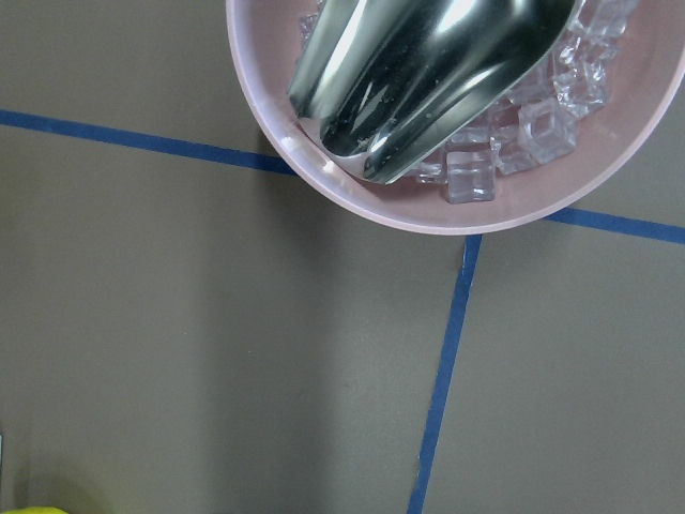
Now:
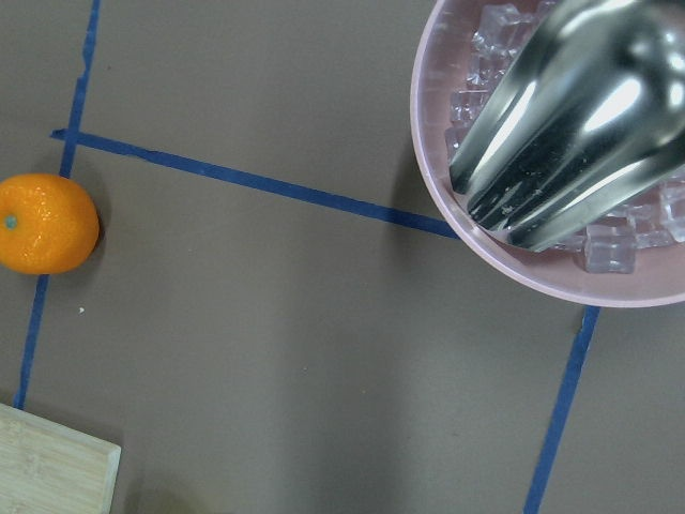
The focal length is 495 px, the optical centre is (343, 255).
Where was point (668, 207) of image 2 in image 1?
[528, 125]
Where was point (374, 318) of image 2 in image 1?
[252, 274]
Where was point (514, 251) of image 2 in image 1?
[370, 186]
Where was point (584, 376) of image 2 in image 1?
[470, 314]
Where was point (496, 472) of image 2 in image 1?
[390, 420]
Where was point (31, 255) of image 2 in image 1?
out of view
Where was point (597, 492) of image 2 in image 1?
[491, 429]
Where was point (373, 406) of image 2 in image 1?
[260, 365]
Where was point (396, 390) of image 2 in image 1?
[283, 346]
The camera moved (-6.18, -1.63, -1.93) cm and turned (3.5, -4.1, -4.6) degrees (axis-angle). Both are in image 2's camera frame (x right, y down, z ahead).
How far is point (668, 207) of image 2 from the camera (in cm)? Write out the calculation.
In image 1: (528, 125)
Lens distortion: small
With the camera's turn undone = (528, 125) rotated by (-3.5, 4.1, 4.6) degrees = (576, 170)
Shift in x = 576 − 668 = -92 px
Pixels from centre = 576 − 343 = 233 px
Depth = (focal length × move right − pixels from centre × move ahead) ÷ shift = (495 × (-6.18) − 233 × (-1.93)) ÷ (-92) = (-3059.1 − (-449.69)) ÷ (-92) = -2609.41 ÷ (-92) = 28.4 cm
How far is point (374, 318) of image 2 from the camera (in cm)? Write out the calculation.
In image 1: (252, 274)
Lens distortion: small
With the camera's turn undone = (252, 274) rotated by (-3.5, 4.1, 4.6) degrees = (285, 298)
Shift in x = 285 − 374 = -89 px
Pixels from centre = 285 − 343 = -58 px
Depth = (focal length × move right − pixels from centre × move ahead) ÷ shift = (495 × (-6.18) − (-58) × (-1.93)) ÷ (-89) = (-3059.1 − 111.94) ÷ (-89) = -3171.04 ÷ (-89) = 35.6 cm
